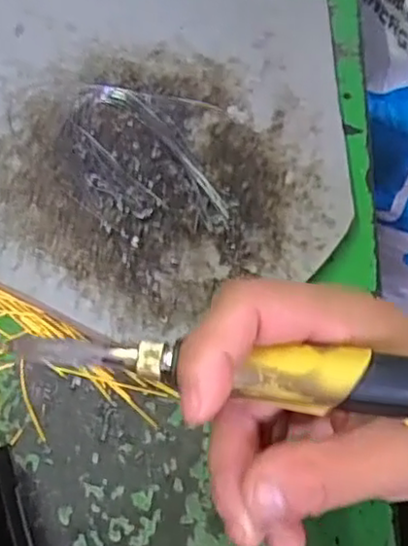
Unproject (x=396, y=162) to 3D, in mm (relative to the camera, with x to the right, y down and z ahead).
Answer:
(203, -116, 736)

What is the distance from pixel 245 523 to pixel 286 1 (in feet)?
1.199

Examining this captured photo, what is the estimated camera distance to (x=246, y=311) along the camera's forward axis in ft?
0.640

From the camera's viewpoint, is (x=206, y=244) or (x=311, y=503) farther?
(x=206, y=244)

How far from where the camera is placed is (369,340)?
0.681 feet

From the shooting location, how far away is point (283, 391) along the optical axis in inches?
7.90

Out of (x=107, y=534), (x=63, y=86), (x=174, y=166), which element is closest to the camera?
(x=107, y=534)

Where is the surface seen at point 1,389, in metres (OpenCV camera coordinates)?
(-0.091, 0.053, 0.305)

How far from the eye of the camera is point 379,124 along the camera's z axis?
2.303 ft

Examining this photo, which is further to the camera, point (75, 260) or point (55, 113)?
point (55, 113)

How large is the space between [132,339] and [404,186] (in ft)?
1.804

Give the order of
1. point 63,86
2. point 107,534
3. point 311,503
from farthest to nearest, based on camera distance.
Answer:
point 63,86, point 107,534, point 311,503

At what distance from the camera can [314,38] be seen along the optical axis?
448 millimetres

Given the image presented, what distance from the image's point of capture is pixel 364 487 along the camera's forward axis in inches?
7.87

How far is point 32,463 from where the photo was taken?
0.287m

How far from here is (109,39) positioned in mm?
432

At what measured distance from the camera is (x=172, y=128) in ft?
1.276

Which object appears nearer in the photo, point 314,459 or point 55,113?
point 314,459

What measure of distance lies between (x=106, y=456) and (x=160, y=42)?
263 millimetres

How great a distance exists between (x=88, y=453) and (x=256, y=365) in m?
0.122

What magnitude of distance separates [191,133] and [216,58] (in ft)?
0.217

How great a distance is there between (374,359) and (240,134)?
21.3 cm

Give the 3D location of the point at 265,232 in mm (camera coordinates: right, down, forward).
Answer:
(31, -20, 350)
